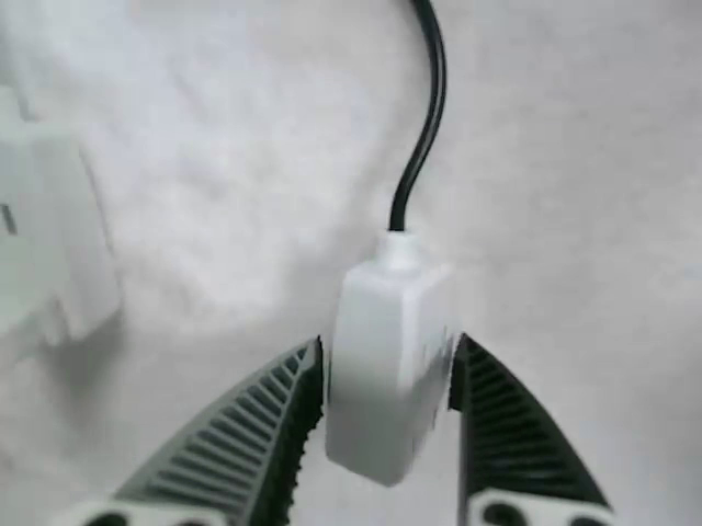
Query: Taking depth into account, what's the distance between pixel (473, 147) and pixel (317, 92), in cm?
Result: 3.9 cm
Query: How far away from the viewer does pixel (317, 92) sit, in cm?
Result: 11.5 cm
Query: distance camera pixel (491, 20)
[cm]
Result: 10.9 cm
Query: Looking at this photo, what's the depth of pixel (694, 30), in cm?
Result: 10.7 cm
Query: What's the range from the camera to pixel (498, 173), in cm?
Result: 12.0 cm
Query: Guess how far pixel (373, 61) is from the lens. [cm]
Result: 11.3 cm
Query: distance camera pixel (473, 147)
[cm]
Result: 11.8 cm
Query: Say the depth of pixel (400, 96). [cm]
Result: 11.5 cm
